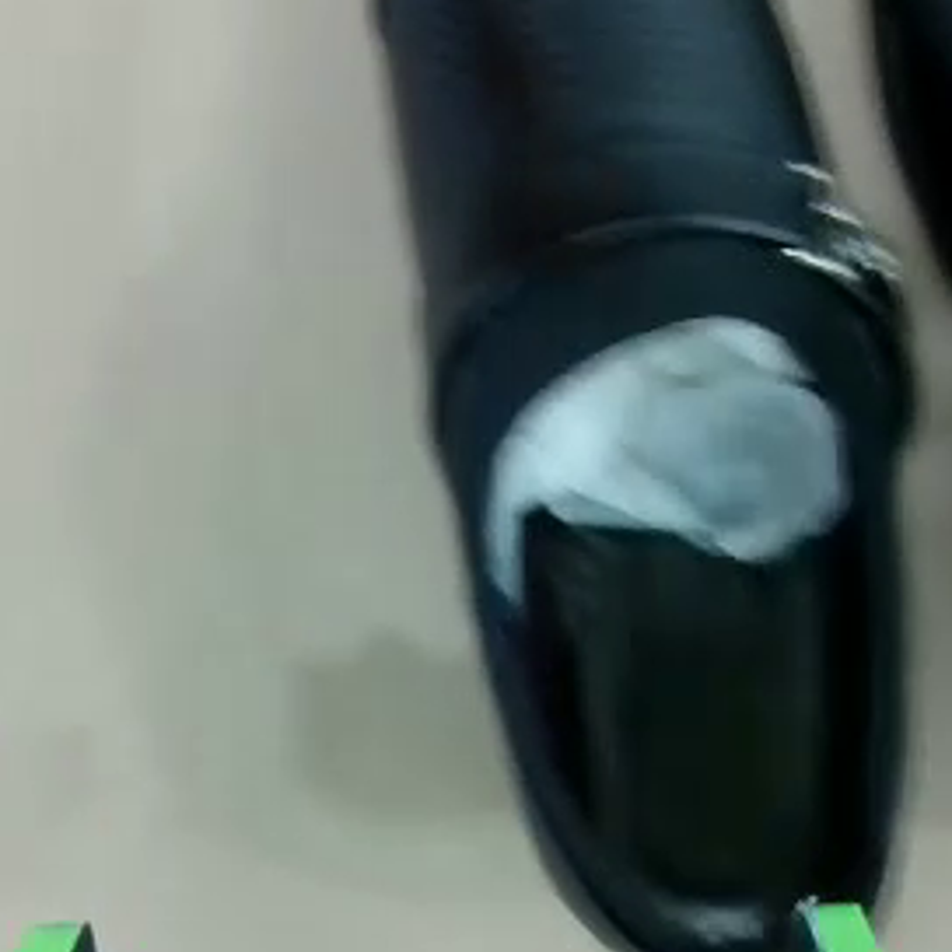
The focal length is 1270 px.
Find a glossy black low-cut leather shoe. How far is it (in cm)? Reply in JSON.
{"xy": [663, 313], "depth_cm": 17.6}
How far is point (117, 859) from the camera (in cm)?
29.1
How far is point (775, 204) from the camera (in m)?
0.183
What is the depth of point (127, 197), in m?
0.275
